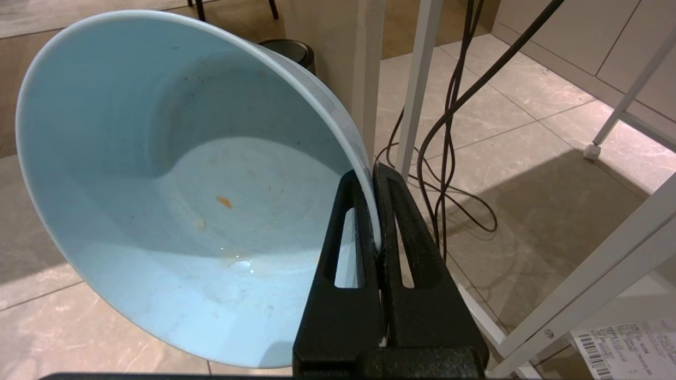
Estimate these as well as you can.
Could you check which is nearer to the camera, the spot at pixel x=559, y=106 or the spot at pixel x=507, y=287?

spot at pixel x=507, y=287

Is the spot at pixel x=10, y=360 at less than 40 cm from the camera?

no

Can you tell how far the spot at pixel x=596, y=83 is from the camera? In cm, please. A rough figure will do. Digits only.

130

Depth to the spot at pixel x=106, y=361, please. In cm, please. A rough figure will do. Digits only.

74

Looking at this photo, what's the depth of the spot at pixel x=384, y=148? In cm, please. A rough figure will do. Digits only.

116

